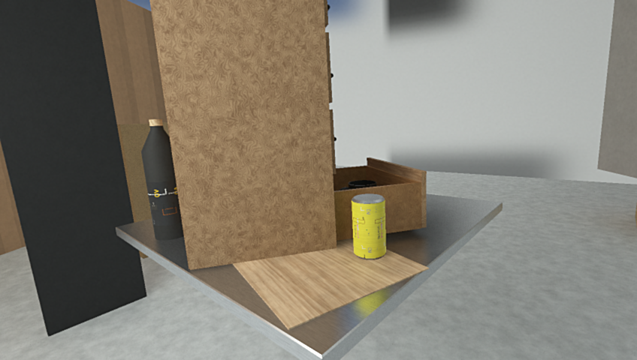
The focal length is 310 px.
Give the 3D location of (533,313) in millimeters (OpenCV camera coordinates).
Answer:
(960, 595, 1395)

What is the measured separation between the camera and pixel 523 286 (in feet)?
5.293

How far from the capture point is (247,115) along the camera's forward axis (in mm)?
605

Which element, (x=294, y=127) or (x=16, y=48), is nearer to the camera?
(x=294, y=127)

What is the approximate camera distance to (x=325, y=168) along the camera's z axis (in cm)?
65.7

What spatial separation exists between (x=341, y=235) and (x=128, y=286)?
1.492m

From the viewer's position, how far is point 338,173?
103.6 centimetres

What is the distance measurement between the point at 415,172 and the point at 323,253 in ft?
0.972

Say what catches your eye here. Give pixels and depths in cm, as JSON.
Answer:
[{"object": "bottle", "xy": [161, 183], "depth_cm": 79.0}, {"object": "can", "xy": [369, 226], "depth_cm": 60.8}]

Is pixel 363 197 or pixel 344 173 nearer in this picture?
pixel 363 197

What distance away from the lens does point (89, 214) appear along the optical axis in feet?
4.951

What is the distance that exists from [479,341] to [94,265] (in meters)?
1.784

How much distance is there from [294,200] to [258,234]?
3.97 inches

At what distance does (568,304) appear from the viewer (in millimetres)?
1438

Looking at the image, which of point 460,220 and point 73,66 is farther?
point 73,66

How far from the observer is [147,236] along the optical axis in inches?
33.64

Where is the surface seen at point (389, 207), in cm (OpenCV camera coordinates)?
(16.4, 6.4, 72.5)

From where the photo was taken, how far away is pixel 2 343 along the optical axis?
1412mm
